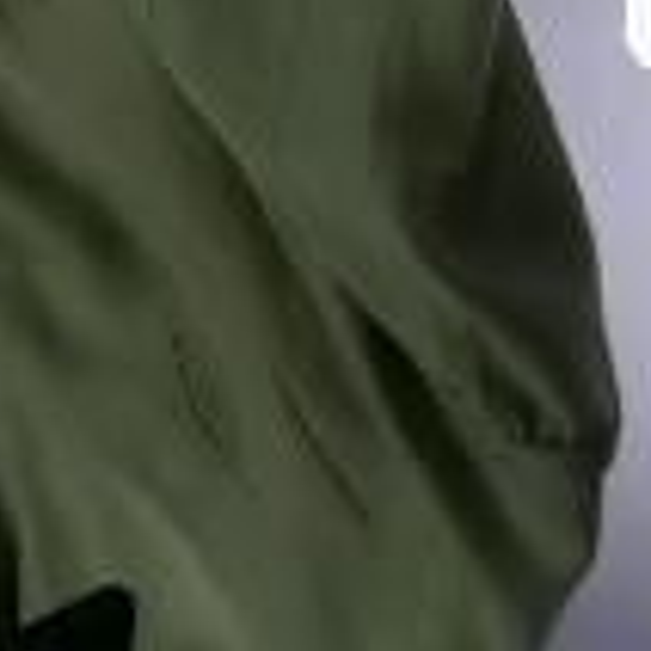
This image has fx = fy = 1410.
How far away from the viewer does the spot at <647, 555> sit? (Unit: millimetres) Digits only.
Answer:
243
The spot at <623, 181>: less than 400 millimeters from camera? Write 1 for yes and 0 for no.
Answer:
1
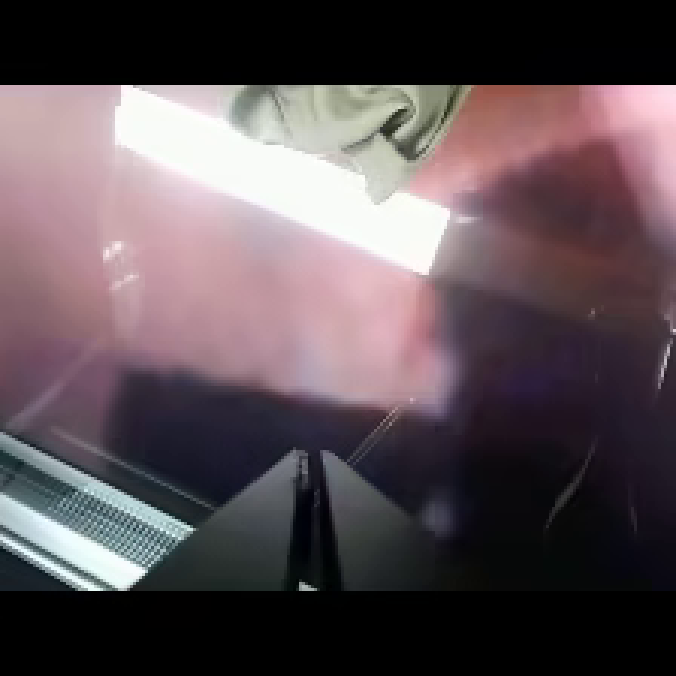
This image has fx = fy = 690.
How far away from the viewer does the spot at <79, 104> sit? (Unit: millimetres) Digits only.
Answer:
374
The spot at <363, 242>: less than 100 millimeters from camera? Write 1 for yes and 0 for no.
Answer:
0
